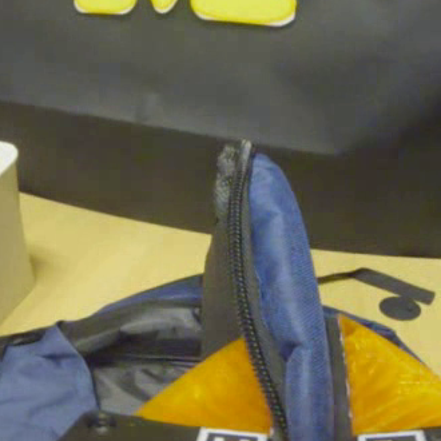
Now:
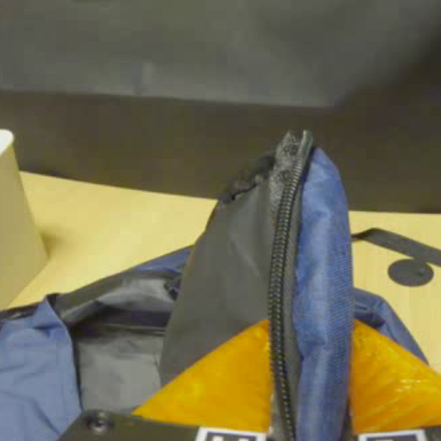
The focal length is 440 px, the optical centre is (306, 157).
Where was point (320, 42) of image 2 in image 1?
[332, 91]
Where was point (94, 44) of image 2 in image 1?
[96, 64]
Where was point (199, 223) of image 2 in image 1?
[196, 257]
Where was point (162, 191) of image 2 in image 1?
[154, 222]
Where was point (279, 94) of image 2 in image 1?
[286, 136]
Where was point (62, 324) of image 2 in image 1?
[76, 353]
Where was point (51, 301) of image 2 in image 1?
[61, 328]
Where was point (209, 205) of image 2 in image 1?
[204, 239]
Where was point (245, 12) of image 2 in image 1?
[261, 54]
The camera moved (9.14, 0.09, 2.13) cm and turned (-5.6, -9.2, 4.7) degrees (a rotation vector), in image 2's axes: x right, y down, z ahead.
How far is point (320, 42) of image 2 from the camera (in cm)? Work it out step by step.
Match in image 1: (332, 91)
Lens distortion: too large to triangulate
Depth ≈ 49.5 cm
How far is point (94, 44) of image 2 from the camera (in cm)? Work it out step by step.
Match in image 1: (96, 64)
Lens distortion: too large to triangulate
Depth ≈ 58.0 cm
